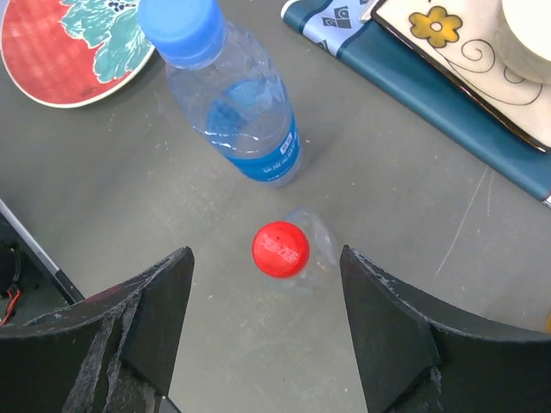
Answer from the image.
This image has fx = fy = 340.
Q: Looking from the gripper camera, is the red cap at 280,244 or the blue label at 269,168 the one farther from the fingertips?
Options: the blue label | the red cap
A: the blue label
Q: Should the gripper translate right or left in the image frame to increase separation from the blue-capped bottle at 226,86?
Options: left | right
A: right
Q: Would getting the blue label at 269,168 to the blue-capped bottle at 226,86 involve moving it closer to the camera or farther from the camera?
Options: closer | farther
A: closer
Q: Toward the red cap at 280,244, does the blue-capped bottle at 226,86 need to move up or down in the image?
Options: down | up
A: down
